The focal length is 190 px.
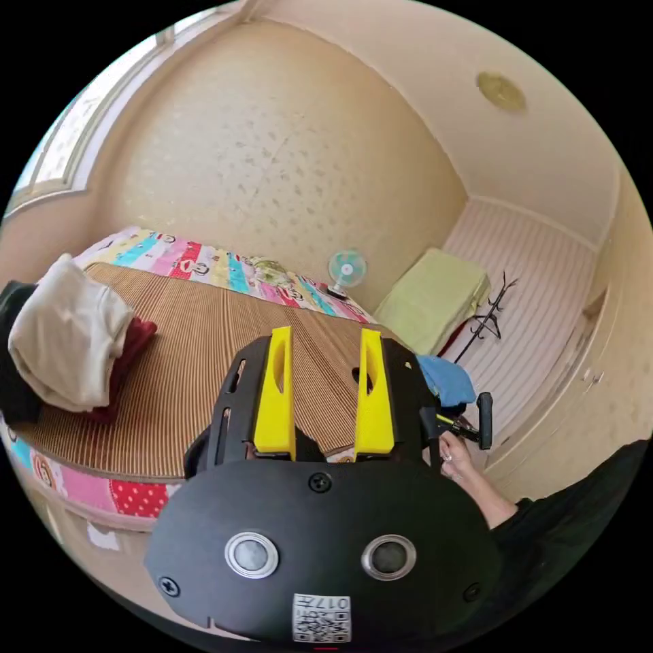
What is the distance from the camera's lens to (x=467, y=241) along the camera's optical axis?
84.29 inches

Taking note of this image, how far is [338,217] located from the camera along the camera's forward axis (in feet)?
4.825

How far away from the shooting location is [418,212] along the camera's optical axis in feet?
5.978

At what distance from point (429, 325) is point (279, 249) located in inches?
67.14

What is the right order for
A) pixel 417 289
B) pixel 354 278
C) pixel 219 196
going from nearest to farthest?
1. pixel 219 196
2. pixel 354 278
3. pixel 417 289

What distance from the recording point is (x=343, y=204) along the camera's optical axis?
4.643 feet

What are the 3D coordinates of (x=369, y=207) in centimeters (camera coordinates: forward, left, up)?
(153.9, -36.9, 116.8)

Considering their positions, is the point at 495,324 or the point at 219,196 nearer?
the point at 219,196

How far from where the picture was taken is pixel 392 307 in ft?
7.646

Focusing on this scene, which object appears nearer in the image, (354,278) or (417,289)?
(354,278)

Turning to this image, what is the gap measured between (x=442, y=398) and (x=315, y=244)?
145.9 cm

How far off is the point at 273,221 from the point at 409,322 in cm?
175.9

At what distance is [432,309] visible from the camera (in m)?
1.981

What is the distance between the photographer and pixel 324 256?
64.90 inches

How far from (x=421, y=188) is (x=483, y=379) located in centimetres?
238.5

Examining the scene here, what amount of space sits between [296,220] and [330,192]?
14.57 inches

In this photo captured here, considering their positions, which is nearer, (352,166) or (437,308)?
(352,166)

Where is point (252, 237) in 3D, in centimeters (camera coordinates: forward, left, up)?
(124.5, 57.4, 70.6)

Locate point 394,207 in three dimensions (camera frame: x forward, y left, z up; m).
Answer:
(1.651, -0.656, 1.283)

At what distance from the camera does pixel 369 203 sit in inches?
59.43

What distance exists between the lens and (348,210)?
1.472 metres

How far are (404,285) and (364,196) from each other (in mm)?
1216

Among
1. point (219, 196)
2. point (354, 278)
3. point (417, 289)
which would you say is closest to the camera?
point (219, 196)
